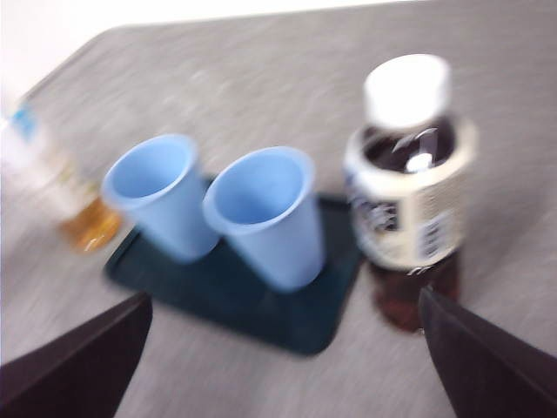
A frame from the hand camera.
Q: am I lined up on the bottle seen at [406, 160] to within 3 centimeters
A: No.
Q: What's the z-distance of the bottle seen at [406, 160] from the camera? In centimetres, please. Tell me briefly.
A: Somewhere near 18.8 centimeters.
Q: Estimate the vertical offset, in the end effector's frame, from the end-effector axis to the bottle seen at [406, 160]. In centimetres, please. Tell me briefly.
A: It's 2.5 centimeters up in the gripper's frame.
